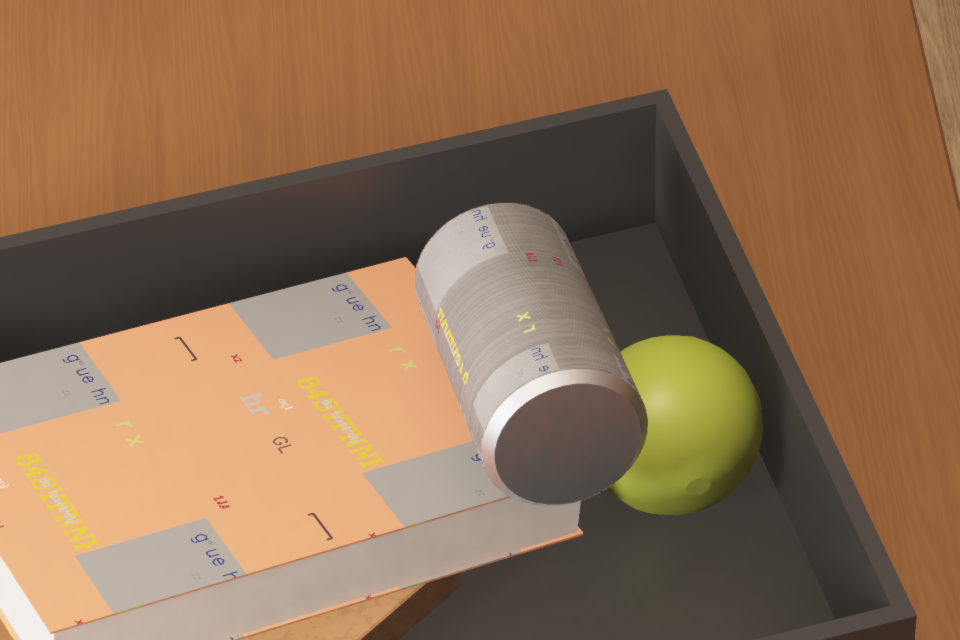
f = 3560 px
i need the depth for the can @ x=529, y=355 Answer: About 1.36m
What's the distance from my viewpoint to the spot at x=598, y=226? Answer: About 1.56m
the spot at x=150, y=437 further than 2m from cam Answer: No
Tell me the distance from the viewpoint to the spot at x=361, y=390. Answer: About 1.43m
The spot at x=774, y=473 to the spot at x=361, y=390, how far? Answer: About 0.17m
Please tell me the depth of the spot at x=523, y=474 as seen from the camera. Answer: About 1.37m
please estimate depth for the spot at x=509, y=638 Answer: About 1.41m
